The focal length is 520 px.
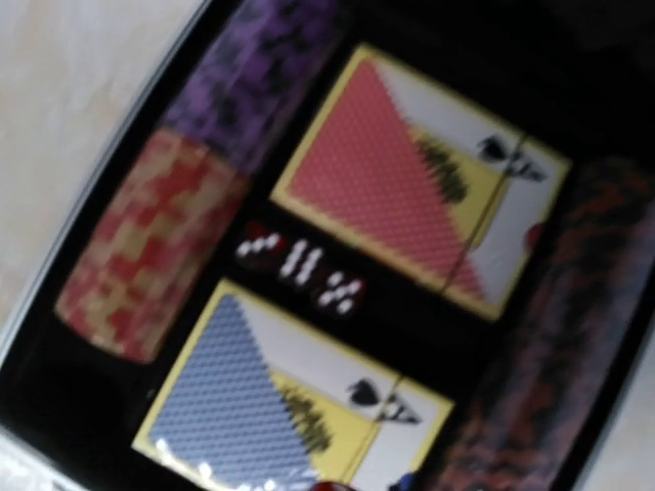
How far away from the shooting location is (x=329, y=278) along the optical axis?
178 millimetres

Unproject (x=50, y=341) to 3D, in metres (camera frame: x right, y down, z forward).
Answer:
(-0.094, 0.033, 0.167)

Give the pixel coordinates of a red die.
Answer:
(330, 487)

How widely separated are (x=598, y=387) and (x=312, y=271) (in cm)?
10.4

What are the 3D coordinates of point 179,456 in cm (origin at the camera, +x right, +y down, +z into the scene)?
(-4.8, 7.1, 16.5)

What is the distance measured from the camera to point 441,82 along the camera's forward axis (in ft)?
0.60

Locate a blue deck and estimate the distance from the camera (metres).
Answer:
[256,399], 0.168 metres

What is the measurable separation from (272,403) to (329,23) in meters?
0.13

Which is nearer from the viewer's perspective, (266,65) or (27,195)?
(266,65)

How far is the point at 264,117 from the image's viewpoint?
0.17 meters

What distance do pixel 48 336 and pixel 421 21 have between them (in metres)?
0.17

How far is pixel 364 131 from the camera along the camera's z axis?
0.18 meters

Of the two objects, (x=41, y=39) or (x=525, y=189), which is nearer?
(x=525, y=189)

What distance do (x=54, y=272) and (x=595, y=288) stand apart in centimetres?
18.0

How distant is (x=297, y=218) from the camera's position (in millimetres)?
180

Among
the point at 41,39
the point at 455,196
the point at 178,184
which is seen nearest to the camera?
the point at 178,184

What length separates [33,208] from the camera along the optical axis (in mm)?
196

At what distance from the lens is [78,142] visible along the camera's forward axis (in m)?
0.20

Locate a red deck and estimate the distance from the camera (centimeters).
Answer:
[400, 174], 17.8 centimeters

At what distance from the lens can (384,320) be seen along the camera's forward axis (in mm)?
177
